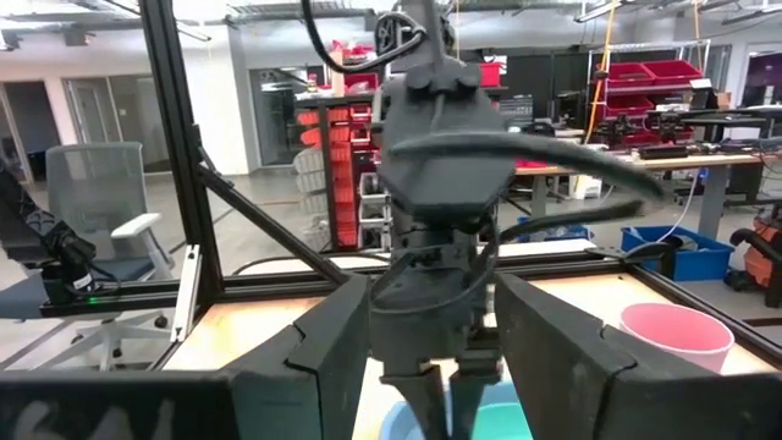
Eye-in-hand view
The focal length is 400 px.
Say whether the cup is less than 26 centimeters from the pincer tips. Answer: No
